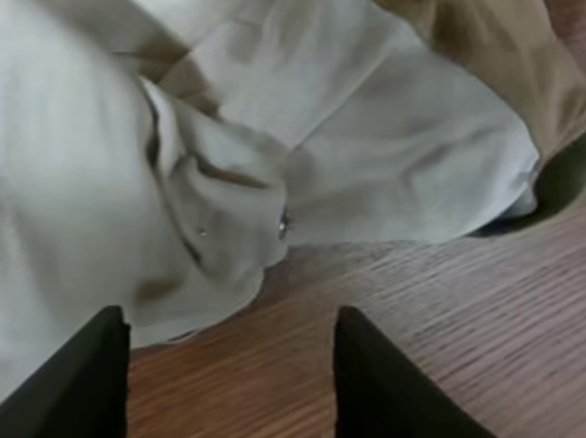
How much distance separates the camera from the garment at column 91, row 66? Tell me briefly.
=> It's 12.7 cm away.
How far across, left or right, is the garment at column 91, row 66 from the jaws? Tell me briefly.
=> 3.3 cm left or so.
